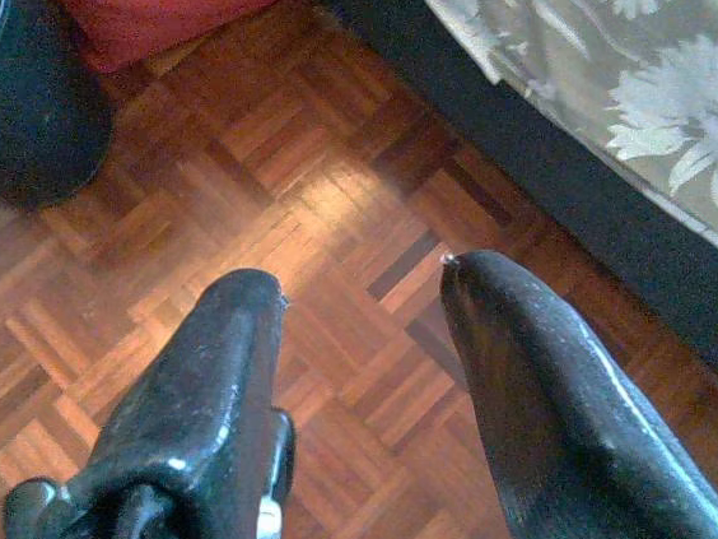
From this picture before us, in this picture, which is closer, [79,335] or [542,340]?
[542,340]

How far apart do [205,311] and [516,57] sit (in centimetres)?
50.2

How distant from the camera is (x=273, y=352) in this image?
0.085 m

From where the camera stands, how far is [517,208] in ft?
2.345

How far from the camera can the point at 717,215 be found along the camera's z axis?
463 mm

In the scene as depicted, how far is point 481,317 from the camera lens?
0.083 meters

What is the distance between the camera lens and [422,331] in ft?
2.263

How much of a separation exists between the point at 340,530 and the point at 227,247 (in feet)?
1.319

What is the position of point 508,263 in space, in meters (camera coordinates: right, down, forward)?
(0.025, -0.001, 0.086)

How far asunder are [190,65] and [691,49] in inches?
24.47

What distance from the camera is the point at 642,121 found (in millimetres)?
448

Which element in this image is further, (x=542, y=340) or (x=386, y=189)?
(x=386, y=189)

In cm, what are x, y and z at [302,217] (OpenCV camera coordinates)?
(-8.0, -7.1, 70.8)

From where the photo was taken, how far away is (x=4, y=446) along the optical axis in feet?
2.153

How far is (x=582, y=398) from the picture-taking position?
5.8 centimetres

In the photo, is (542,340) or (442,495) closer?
(542,340)

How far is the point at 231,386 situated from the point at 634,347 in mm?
747

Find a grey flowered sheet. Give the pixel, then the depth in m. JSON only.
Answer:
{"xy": [616, 92], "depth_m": 0.445}
